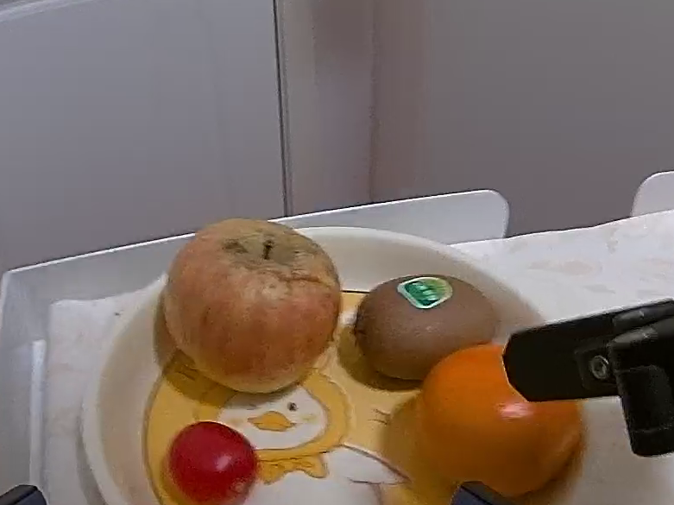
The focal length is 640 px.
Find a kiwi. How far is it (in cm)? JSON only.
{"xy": [412, 320], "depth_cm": 25.2}
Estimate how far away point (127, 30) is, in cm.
101.3
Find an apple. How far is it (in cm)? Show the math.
Pixel: (249, 301)
Opposite edges: (171, 266), (330, 341)
Size in the image = sqrt((330 - 171)**2 + (341 - 266)**2) = 176 px
Real size ~ 6.7 cm
Distance from the camera = focal length * real size / size in the image = 640 * 6.7 / 176 = 24.4 cm
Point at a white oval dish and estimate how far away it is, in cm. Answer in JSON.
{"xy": [369, 258], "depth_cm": 30.9}
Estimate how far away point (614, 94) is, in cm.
55.1
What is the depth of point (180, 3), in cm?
100.0
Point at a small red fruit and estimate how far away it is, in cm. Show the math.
Pixel: (211, 461)
Opposite edges: (178, 434), (246, 494)
Size in the image = sqrt((246 - 178)**2 + (494 - 434)**2) = 91 px
Real size ~ 3.2 cm
Distance from the camera = focal length * real size / size in the image = 640 * 3.2 / 91 = 22.5 cm
